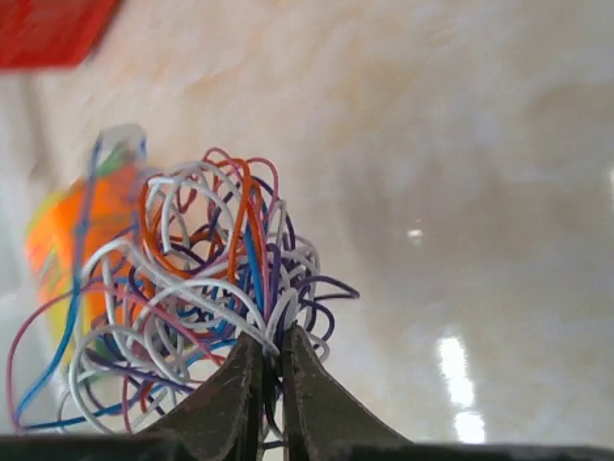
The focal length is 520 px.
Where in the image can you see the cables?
(200, 286)

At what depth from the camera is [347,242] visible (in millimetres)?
248

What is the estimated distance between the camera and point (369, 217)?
23.7cm

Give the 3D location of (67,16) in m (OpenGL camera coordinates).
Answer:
(-0.157, 0.140, -0.338)

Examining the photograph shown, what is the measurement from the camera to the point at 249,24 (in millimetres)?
276

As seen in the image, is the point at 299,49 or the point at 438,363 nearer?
the point at 438,363

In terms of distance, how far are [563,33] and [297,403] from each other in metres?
0.156

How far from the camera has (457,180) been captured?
0.206m

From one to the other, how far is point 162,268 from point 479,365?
0.134 meters

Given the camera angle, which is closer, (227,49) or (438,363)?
(438,363)

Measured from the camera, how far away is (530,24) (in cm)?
18.2

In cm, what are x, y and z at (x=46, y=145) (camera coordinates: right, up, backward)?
(-24.7, 8.1, -48.2)

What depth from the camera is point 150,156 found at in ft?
1.180

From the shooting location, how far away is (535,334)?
0.627 feet

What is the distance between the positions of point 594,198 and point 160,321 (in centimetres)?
14.6

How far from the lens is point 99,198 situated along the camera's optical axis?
1.100ft

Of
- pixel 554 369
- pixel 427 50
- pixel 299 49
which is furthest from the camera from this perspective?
pixel 299 49

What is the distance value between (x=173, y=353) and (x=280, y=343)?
4.4 cm
